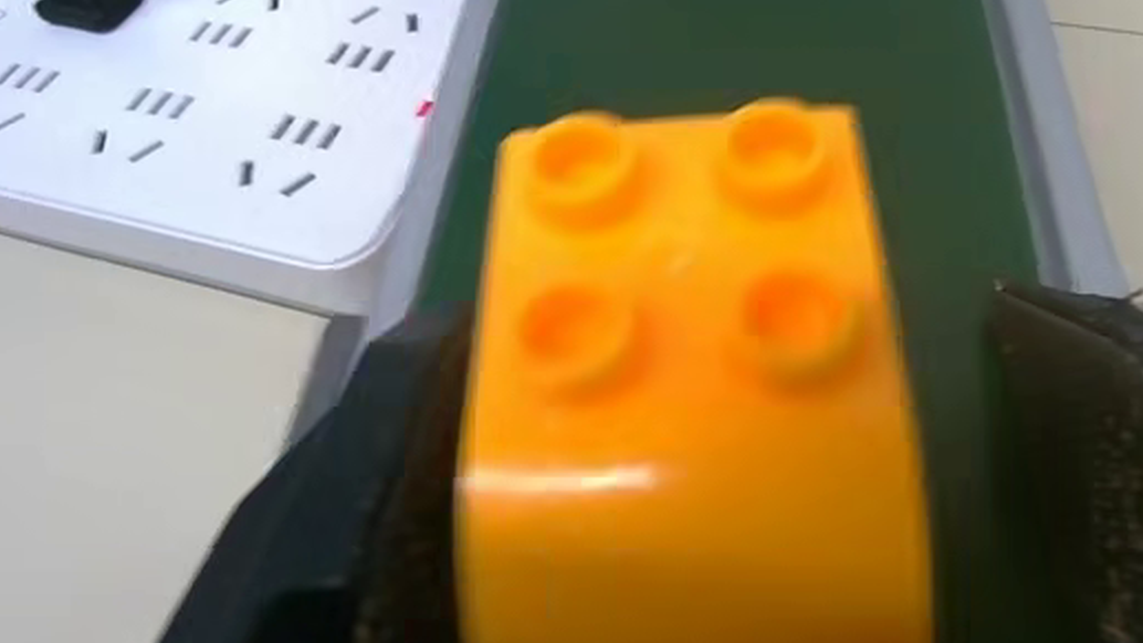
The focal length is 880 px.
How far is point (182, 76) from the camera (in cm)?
22.0
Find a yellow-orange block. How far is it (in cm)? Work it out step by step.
Position in the image: (688, 451)
Edge pixels: (462, 438), (915, 424)
Size in the image = sqrt((915 - 462)^2 + (438 - 424)^2) = 453 px
True size: about 3.6 cm
Depth = focal length * true size / size in the image = 880 * 3.6 / 453 = 7.0 cm
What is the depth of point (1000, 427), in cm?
9.5
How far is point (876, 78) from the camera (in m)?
0.14
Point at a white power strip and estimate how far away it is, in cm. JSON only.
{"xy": [204, 120], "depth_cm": 20.7}
